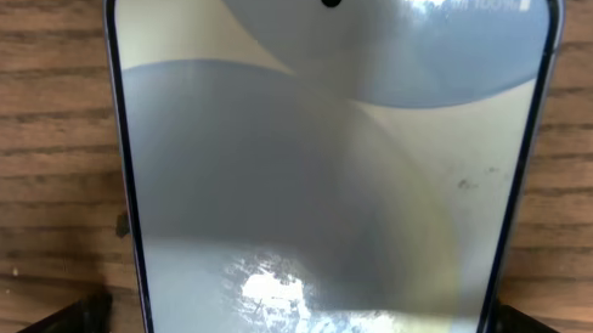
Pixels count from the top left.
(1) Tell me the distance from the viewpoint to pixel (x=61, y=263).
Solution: Approx. 9.1 centimetres.
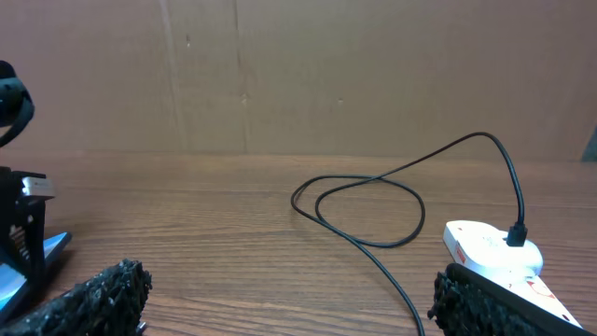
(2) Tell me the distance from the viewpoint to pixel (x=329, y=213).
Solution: Approx. 44.5 centimetres.
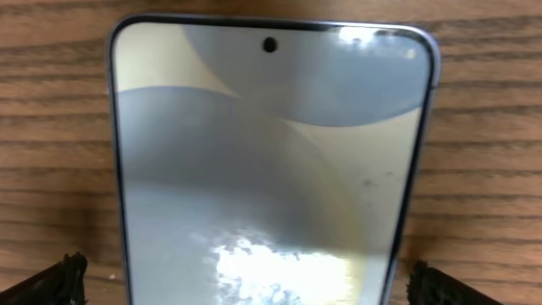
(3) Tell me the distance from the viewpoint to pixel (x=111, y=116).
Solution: Approx. 9.0 centimetres.
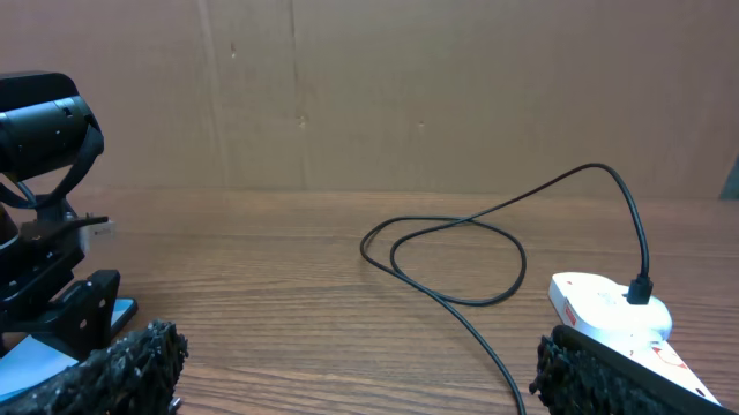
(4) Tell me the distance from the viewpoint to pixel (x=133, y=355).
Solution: Approx. 7.5 centimetres.
